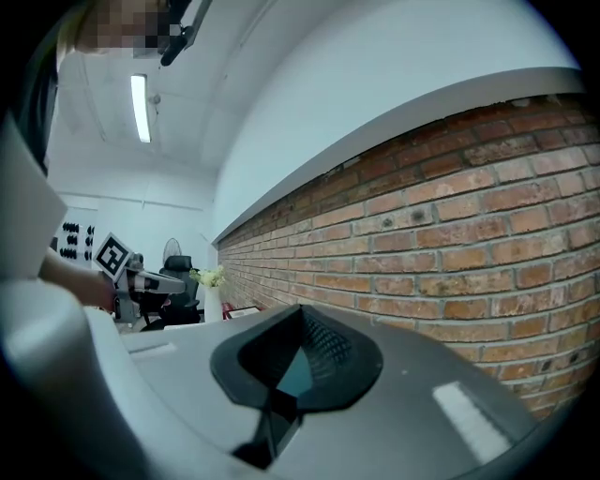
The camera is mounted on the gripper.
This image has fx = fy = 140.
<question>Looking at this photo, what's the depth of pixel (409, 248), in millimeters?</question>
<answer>Roughly 315mm.</answer>
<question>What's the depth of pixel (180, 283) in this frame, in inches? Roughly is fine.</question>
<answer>Somewhere near 9in.</answer>
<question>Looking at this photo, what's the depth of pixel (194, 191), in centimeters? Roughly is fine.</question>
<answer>The camera is 246cm from pixel (194, 191).</answer>
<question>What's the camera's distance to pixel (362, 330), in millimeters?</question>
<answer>Maybe 64mm.</answer>
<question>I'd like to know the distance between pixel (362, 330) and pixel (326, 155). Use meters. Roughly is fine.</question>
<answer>Looks like 0.46m.</answer>
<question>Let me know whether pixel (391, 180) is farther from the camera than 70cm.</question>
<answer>Nope.</answer>
